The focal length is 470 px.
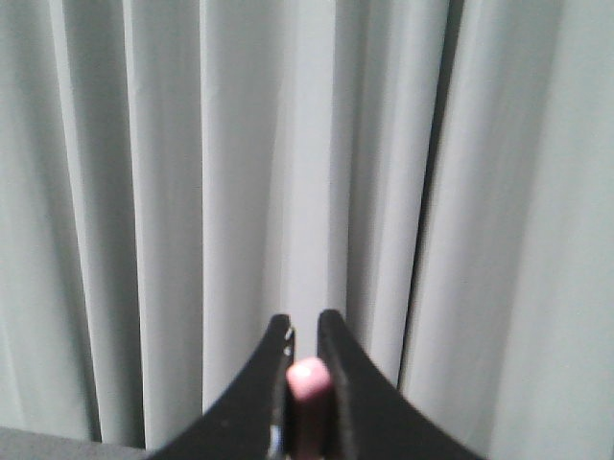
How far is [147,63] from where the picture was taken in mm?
520

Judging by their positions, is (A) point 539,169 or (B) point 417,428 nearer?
(B) point 417,428

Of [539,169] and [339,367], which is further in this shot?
[539,169]

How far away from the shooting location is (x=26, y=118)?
0.56m

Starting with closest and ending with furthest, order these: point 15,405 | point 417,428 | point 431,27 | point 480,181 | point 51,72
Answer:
point 417,428 → point 431,27 → point 480,181 → point 51,72 → point 15,405

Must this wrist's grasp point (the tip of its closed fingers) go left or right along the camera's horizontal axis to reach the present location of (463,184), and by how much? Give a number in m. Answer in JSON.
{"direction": "right", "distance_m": 0.161}

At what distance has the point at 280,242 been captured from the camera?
1.882 ft

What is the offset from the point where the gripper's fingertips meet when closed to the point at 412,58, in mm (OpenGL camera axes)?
(102, 188, -346)

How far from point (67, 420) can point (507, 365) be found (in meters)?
0.58

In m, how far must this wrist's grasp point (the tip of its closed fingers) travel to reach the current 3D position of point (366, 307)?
0.46

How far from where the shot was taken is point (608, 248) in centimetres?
48.6

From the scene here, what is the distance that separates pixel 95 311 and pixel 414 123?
45.4 cm

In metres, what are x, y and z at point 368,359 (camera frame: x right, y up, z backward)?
(0.012, -0.027, -0.089)

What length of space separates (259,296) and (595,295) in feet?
1.24

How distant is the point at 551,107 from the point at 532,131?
34 millimetres

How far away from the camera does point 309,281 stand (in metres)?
0.55

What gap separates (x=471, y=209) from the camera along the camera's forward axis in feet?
1.63

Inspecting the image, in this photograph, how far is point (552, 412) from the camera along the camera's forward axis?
542 millimetres

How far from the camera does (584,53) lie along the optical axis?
18.17 inches

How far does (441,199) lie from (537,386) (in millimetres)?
253

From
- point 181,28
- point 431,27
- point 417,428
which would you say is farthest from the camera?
point 181,28

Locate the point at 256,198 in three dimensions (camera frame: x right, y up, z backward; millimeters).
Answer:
(-57, 24, -570)

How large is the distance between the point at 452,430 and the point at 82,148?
21.59 inches

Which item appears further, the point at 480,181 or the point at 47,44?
the point at 47,44

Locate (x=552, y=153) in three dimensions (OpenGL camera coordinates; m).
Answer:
(0.257, 0.067, -0.493)

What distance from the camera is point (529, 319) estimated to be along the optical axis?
543 millimetres

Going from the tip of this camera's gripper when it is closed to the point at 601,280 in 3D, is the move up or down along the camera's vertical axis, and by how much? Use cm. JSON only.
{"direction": "down", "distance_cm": 3.2}
